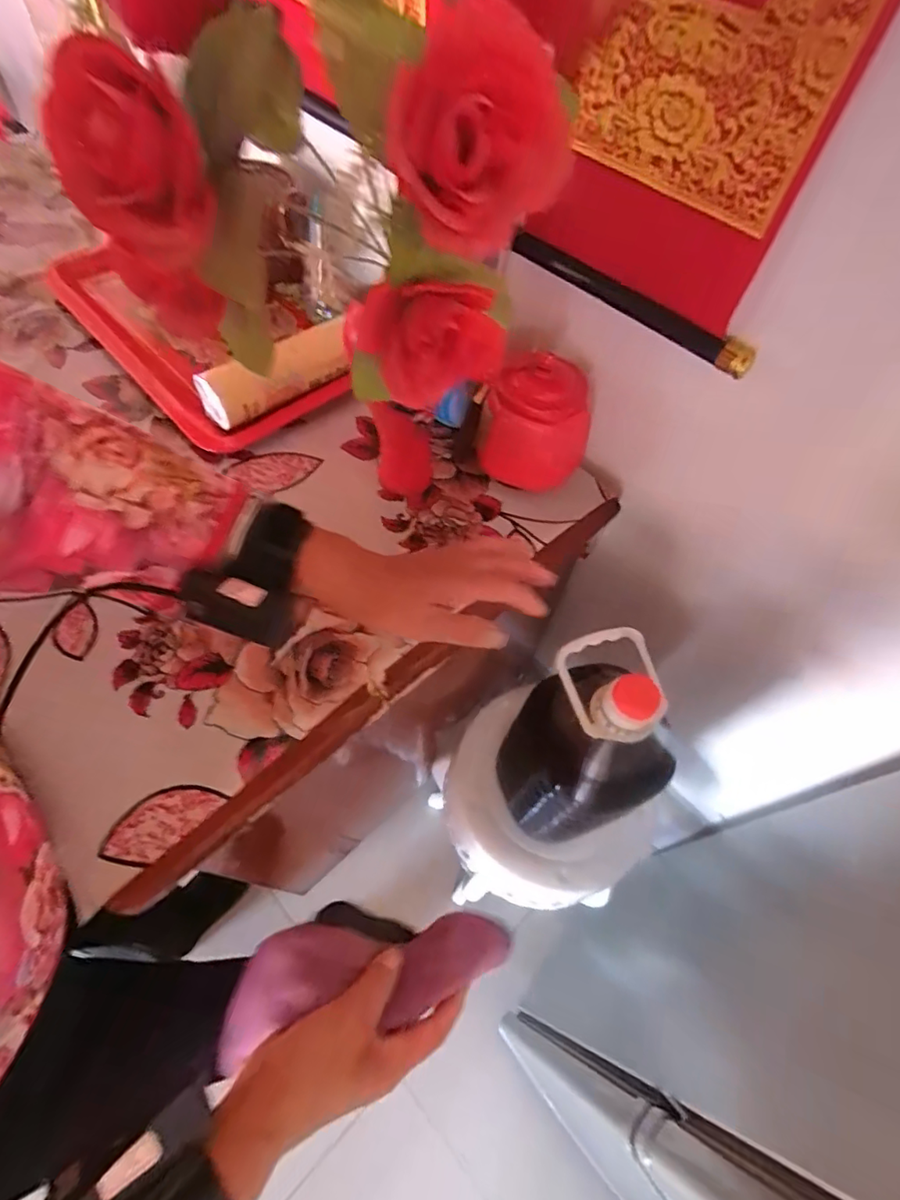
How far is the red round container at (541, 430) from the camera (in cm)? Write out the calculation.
Edge pixels: (535, 351), (535, 493)
Actual size ~ 14.8 cm
Size in pixels = 493 - 351 = 142 px
Focal length ~ 540 px
Distance from the camera = focal length * actual size / size in pixels = 540 * 14.8 / 142 = 56.3 cm
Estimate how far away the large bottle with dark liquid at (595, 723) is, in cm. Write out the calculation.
Edge pixels: (587, 634), (587, 833)
Actual size ~ 22.2 cm
Size in pixels = 833 - 634 = 199 px
Distance from the camera = focal length * actual size / size in pixels = 540 * 22.2 / 199 = 60.2 cm
